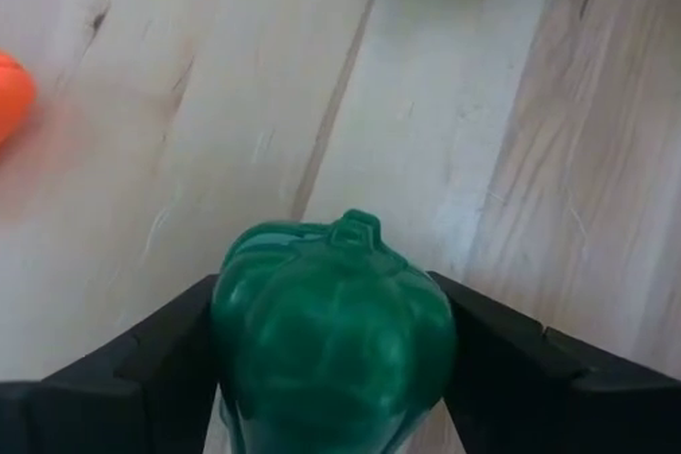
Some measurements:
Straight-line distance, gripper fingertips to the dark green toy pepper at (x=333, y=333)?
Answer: 3.9 cm
